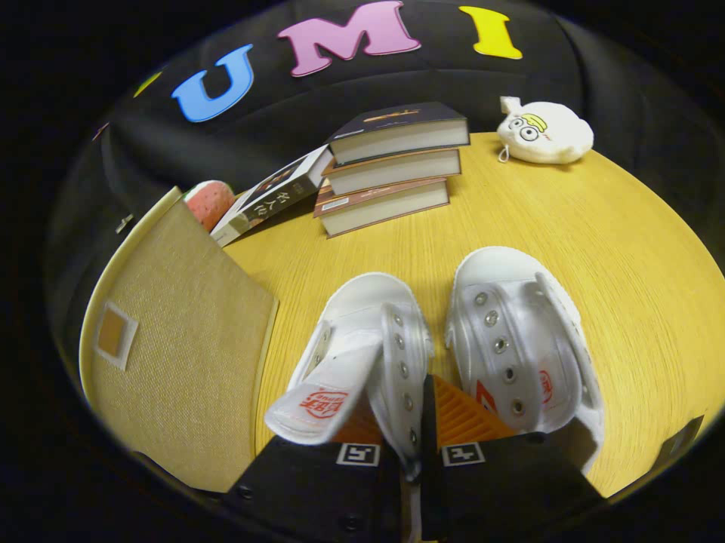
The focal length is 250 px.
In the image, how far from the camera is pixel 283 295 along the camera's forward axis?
0.27m

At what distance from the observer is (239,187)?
70.2 centimetres

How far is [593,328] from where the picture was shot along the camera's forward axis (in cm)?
11.9

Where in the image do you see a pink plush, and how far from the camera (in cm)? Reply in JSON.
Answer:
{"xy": [211, 202], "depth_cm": 50.3}

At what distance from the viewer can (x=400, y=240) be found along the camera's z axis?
268 millimetres

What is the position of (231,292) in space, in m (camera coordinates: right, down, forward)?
(-0.120, 0.020, 0.202)

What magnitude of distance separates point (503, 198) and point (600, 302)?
189 mm

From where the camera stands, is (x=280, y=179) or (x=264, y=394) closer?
(x=264, y=394)

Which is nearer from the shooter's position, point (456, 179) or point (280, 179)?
point (456, 179)

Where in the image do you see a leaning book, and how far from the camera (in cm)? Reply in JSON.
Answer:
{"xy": [273, 193], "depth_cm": 34.3}

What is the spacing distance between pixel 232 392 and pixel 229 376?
15mm

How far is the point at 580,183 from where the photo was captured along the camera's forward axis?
231mm

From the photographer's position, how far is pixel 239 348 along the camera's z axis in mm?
191

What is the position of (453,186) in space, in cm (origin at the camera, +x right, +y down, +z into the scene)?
(12.3, -14.0, 31.4)

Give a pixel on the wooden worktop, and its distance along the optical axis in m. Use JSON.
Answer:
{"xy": [600, 249], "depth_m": 0.158}

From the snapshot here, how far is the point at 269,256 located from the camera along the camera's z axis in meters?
0.34

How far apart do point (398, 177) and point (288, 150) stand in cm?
52.1

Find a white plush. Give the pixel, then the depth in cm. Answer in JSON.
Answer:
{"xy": [545, 131], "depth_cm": 24.3}

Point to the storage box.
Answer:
(178, 361)

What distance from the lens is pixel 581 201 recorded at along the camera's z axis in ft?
0.68

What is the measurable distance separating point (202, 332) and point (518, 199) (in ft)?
1.19

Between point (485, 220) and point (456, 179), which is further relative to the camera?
point (456, 179)
